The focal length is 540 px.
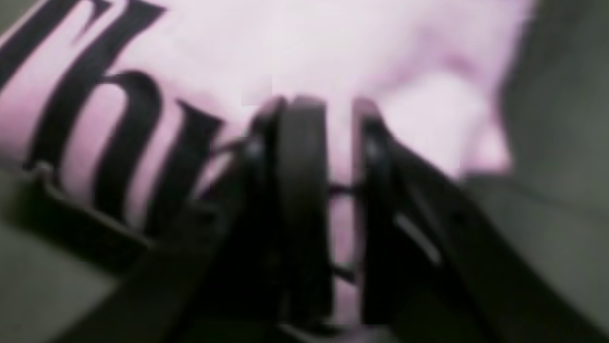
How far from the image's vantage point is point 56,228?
0.722 feet

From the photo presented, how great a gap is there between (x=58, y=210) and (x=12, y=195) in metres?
0.021

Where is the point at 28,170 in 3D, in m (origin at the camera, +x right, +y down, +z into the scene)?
(-0.095, 0.000, 0.192)

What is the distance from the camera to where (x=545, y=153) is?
20.9 centimetres

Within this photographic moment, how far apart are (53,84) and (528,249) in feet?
0.585

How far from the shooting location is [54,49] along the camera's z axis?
185mm

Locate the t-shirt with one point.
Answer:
[314, 1]

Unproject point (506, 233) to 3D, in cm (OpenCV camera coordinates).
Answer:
(7.7, 2.4, 20.0)

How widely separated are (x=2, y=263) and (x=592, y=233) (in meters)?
0.230

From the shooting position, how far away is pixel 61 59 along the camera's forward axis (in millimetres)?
184

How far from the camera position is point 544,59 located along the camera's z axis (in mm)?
223

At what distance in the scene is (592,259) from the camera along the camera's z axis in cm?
19.4

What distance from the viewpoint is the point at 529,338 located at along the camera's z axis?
0.191 ft

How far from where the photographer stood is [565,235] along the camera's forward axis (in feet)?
0.649
